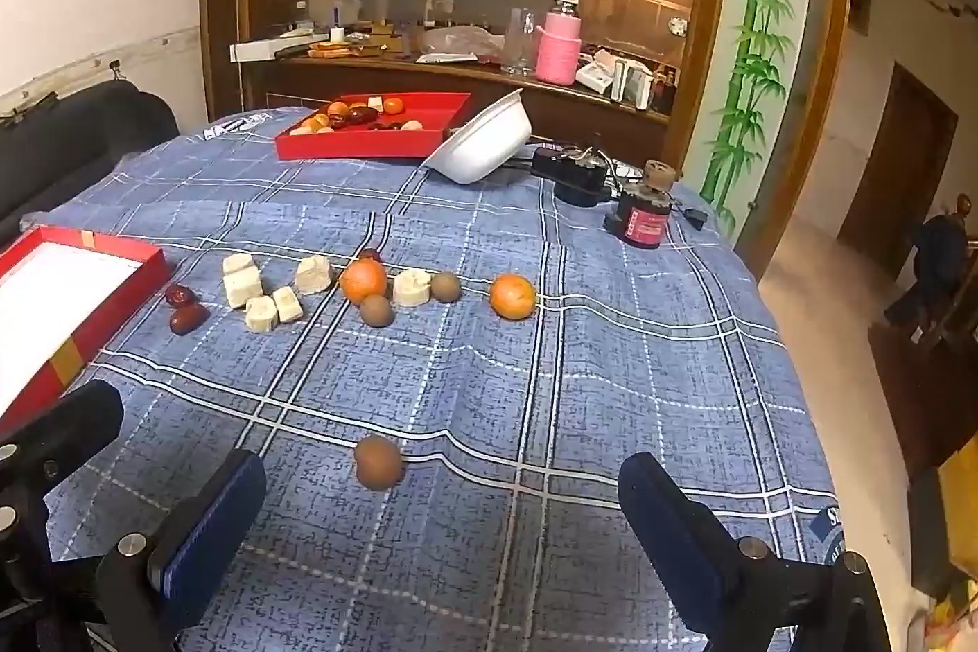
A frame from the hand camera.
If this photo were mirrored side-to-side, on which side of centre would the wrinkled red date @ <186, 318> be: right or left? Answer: right
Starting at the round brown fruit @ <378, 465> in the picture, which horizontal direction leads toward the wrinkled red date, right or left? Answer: left
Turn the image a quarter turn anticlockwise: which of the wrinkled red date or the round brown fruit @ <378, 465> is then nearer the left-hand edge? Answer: the wrinkled red date
